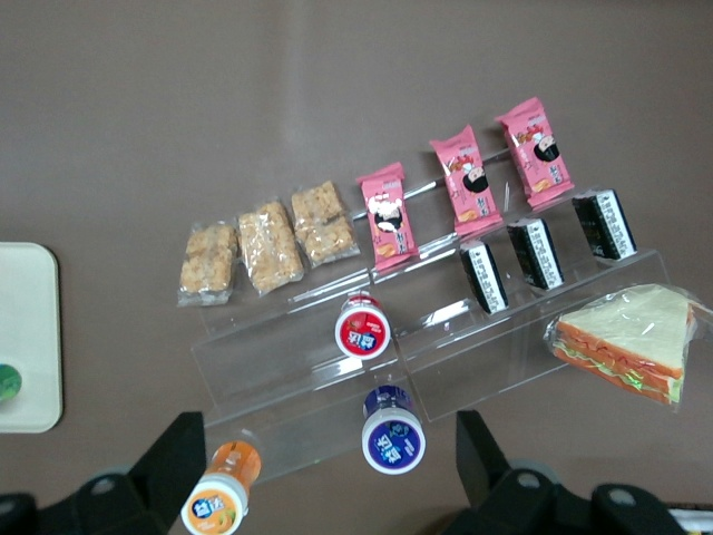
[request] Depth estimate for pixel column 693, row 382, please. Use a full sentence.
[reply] The camera sees pixel column 693, row 382 at a depth of 60.3 cm.
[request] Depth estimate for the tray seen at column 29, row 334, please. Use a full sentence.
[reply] The camera sees the tray seen at column 29, row 334 at a depth of 59.6 cm.
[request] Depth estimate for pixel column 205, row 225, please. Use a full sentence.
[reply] The camera sees pixel column 205, row 225 at a depth of 58.7 cm.
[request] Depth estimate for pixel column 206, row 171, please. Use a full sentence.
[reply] The camera sees pixel column 206, row 171 at a depth of 58.3 cm.
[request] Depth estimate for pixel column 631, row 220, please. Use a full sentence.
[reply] The camera sees pixel column 631, row 220 at a depth of 58.6 cm.
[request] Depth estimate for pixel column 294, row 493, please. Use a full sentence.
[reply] The camera sees pixel column 294, row 493 at a depth of 61.4 cm.
